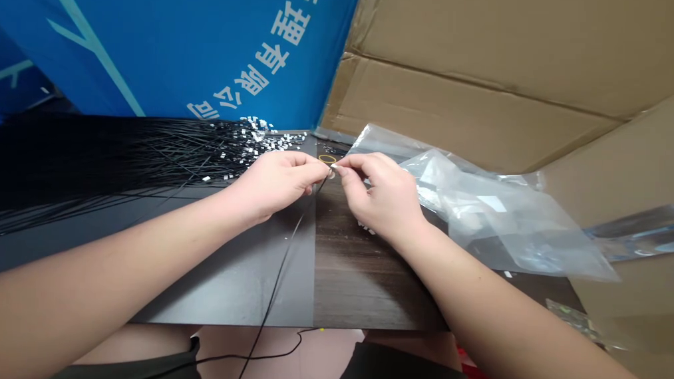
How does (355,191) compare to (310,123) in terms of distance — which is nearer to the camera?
(355,191)

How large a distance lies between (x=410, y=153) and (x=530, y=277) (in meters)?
0.33

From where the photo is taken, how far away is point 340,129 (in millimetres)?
463

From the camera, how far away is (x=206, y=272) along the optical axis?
0.20 meters

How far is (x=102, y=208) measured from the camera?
0.22 meters

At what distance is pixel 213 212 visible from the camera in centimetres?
16.2

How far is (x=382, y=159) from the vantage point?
0.795 feet

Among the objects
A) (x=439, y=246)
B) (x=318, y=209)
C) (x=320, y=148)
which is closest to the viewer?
(x=439, y=246)

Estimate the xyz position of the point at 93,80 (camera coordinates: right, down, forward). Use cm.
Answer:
(-32.1, -18.9, 25.9)

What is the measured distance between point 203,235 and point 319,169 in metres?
0.14

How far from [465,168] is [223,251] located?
47.8cm

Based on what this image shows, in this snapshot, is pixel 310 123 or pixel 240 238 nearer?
pixel 240 238

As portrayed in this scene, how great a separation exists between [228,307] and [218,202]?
5.49 inches

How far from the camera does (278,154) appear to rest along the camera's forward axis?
0.22 m

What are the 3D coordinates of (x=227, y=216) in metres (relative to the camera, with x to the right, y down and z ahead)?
(-0.094, 0.030, 0.168)

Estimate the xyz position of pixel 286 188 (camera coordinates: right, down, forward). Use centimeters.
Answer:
(-4.7, -0.1, 19.4)

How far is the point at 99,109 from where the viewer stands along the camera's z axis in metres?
0.29

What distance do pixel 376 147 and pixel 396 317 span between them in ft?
1.21

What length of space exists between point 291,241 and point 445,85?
1.267ft

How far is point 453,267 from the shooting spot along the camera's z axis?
219 millimetres

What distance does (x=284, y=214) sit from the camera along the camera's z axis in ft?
0.98

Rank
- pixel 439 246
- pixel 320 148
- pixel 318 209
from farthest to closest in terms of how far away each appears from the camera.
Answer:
pixel 320 148, pixel 318 209, pixel 439 246

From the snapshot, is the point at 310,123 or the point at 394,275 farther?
the point at 310,123
